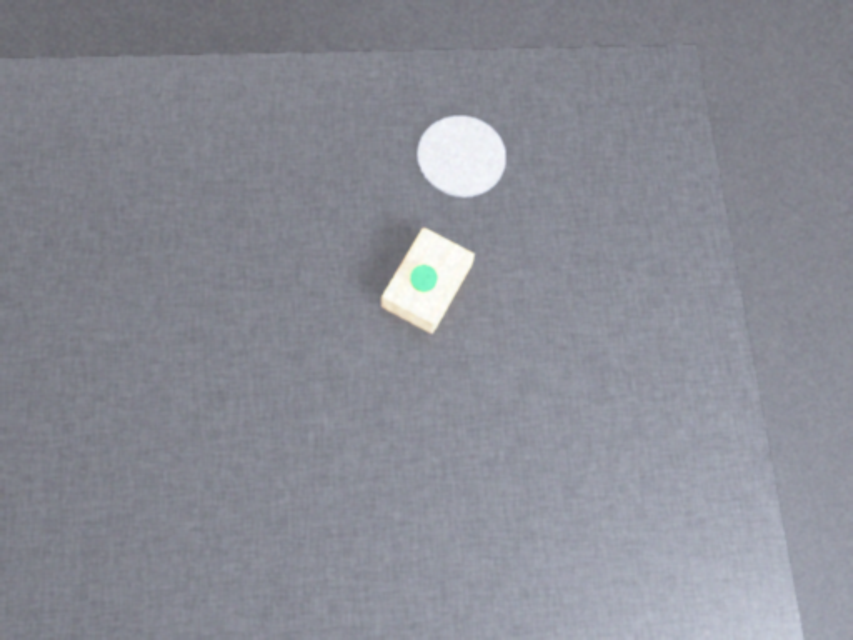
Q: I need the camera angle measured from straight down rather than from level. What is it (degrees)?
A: 19
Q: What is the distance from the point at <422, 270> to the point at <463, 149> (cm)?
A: 15.2
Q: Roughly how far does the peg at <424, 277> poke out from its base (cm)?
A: 0.7
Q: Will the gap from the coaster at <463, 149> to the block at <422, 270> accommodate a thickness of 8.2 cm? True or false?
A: false
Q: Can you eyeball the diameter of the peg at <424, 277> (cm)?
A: 2.7
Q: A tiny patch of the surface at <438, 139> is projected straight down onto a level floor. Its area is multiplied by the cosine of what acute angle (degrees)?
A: 0
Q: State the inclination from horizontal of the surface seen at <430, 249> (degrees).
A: 0
